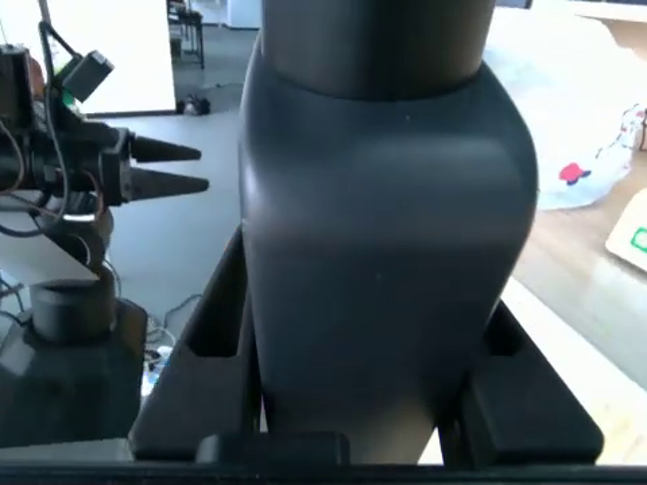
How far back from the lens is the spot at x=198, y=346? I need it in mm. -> Around 83 mm.
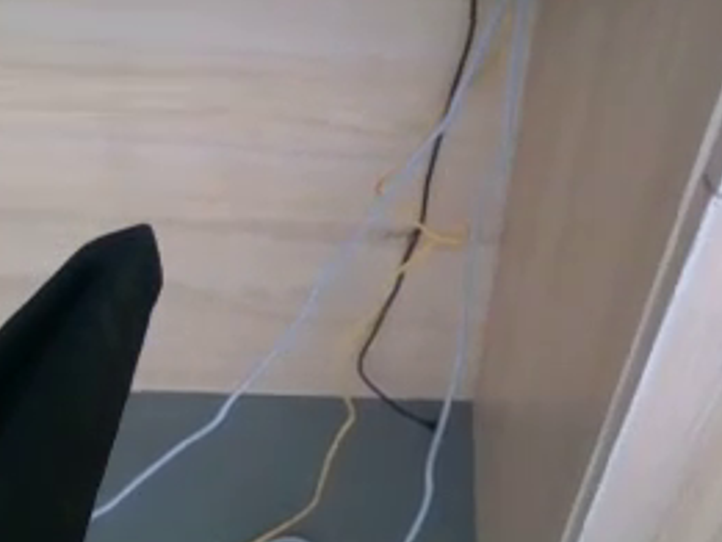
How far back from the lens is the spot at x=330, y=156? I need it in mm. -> Around 1008 mm.
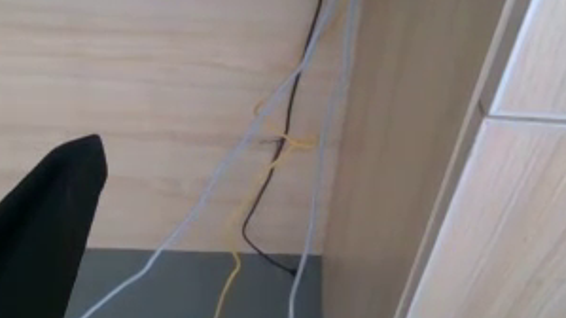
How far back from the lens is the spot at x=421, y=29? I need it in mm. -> Around 545 mm.
